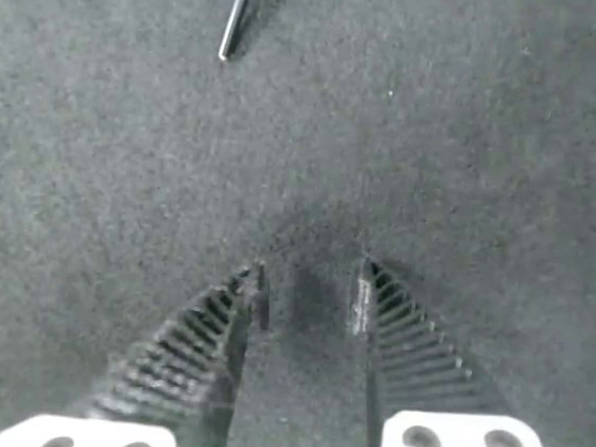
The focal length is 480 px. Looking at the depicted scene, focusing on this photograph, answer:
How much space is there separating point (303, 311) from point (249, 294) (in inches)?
1.13

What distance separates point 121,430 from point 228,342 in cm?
2.9

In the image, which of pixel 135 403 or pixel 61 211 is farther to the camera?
pixel 61 211

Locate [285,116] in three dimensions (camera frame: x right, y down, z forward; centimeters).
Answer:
(-0.3, -2.9, 12.9)

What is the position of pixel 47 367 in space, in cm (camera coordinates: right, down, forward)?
(-7.5, 4.3, 14.7)

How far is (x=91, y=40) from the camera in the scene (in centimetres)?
13.0

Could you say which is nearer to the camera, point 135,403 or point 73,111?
point 135,403

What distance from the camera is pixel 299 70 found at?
0.418 ft

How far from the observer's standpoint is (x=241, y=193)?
0.134m

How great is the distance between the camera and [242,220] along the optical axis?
0.135 meters

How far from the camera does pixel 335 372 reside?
0.462 feet

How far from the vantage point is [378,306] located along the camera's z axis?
0.356ft

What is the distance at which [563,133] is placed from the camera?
125 mm

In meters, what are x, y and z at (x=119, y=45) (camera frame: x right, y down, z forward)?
(-0.048, -0.048, 0.130)

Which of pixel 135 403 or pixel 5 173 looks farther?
pixel 5 173

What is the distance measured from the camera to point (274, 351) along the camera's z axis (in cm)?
14.1

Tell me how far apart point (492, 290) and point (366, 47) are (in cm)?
7.3

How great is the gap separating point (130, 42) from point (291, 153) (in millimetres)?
52

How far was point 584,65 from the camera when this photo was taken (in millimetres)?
122

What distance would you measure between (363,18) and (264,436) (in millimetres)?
121

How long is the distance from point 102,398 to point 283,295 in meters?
0.063
